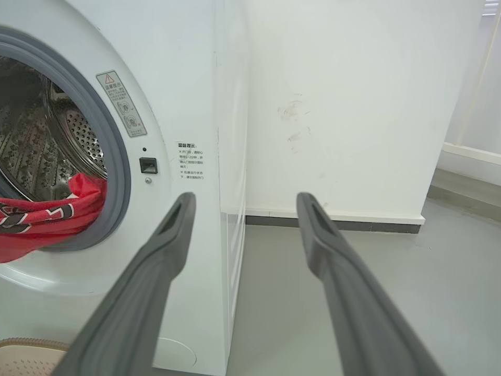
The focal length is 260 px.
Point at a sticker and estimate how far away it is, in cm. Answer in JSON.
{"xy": [110, 81], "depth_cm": 30.8}
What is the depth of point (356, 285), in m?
0.07
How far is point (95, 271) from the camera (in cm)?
45.1
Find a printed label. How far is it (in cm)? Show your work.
Position in the image: (191, 171)
Opposite edges: (190, 142), (190, 180)
Span in the image = 180 - 142 = 38 px
Actual span ≈ 4.8 cm
Depth = focal length * actual span / span in the image = 260 * 4.8 / 38 = 32.8 cm
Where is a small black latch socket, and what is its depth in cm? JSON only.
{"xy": [147, 162], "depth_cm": 34.9}
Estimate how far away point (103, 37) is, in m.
0.28
